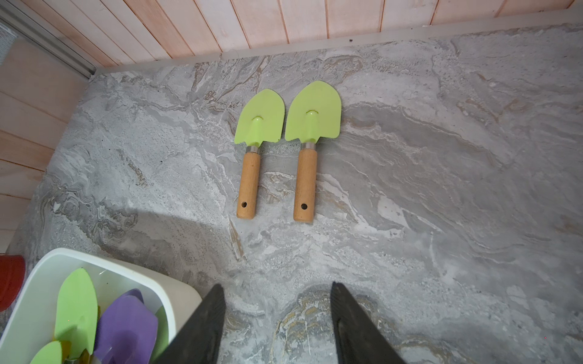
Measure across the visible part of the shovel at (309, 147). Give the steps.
Physical span ≈ 18.7 cm
Opposite edges: (301, 222), (318, 80)
Span in the image = √((318 - 301)² + (222 - 80)²) = 143 px
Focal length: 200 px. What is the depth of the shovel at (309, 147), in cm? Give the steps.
Depth = focal length × physical span / span in the image = 200 × 18.7 / 143 = 26.2 cm
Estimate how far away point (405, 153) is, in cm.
22.7
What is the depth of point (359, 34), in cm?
32.0
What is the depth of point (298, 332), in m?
0.212
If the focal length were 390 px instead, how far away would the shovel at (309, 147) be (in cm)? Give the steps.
Depth = focal length × physical span / span in the image = 390 × 18.7 / 143 = 51.0 cm
